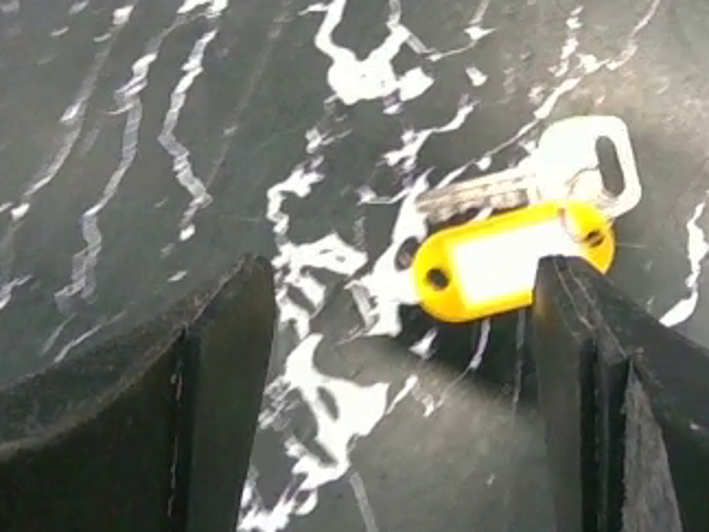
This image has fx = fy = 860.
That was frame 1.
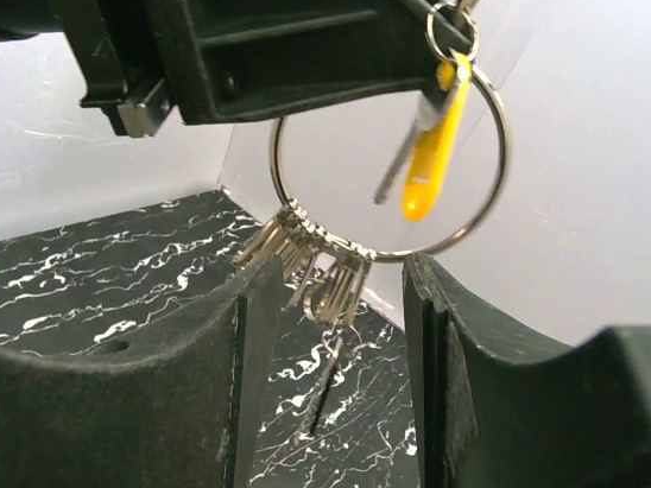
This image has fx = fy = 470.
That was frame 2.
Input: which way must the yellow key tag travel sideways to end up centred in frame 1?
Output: Left
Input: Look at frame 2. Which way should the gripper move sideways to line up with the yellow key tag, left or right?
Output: Right
